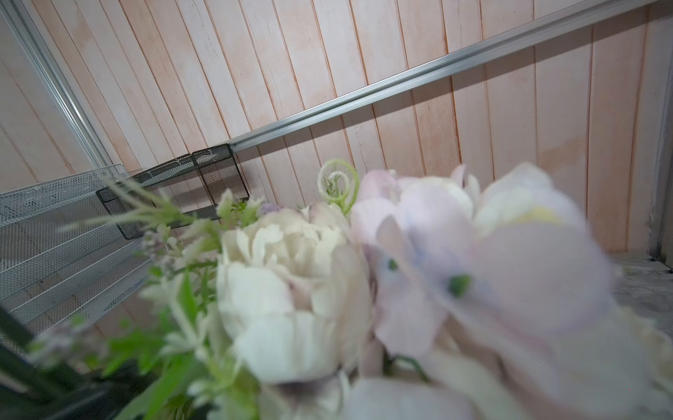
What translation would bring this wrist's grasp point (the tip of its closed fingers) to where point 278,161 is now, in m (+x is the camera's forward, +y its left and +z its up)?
(0.478, 0.101, 0.151)

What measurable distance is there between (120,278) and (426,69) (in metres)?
0.856

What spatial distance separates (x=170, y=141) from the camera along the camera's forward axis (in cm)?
63.6

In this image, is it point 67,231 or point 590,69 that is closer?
point 590,69

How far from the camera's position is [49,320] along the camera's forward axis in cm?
51.7

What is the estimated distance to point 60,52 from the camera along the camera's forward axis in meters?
0.622

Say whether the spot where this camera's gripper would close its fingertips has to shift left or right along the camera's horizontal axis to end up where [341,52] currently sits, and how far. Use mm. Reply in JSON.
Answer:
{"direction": "right", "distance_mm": 43}

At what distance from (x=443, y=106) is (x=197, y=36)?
0.539m

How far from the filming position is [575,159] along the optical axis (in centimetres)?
40.4

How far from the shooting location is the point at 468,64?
363mm

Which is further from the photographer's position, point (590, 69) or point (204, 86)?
point (204, 86)

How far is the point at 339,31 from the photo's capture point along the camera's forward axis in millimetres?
441

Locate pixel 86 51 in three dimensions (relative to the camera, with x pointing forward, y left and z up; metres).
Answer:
(0.602, 0.600, 0.374)

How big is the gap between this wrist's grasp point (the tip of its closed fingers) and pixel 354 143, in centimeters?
45.4

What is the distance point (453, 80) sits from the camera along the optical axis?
41.5cm

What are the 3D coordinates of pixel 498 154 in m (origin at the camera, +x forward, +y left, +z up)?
(0.436, -0.334, 0.089)

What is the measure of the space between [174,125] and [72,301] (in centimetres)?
46.1

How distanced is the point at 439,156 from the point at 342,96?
0.222 metres

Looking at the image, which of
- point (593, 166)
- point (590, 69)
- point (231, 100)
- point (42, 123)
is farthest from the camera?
point (42, 123)

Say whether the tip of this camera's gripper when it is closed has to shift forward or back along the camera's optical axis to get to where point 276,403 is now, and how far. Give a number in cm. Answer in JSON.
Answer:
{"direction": "back", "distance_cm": 3.7}

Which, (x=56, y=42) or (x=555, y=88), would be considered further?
(x=56, y=42)

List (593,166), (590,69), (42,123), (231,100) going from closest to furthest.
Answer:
(590,69) → (593,166) → (231,100) → (42,123)

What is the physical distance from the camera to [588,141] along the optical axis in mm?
391

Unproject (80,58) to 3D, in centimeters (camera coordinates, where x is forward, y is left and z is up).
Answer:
(61.4, 62.6, 36.2)

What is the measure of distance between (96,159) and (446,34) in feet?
3.015

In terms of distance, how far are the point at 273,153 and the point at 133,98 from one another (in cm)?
40.7

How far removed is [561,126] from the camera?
39.4cm
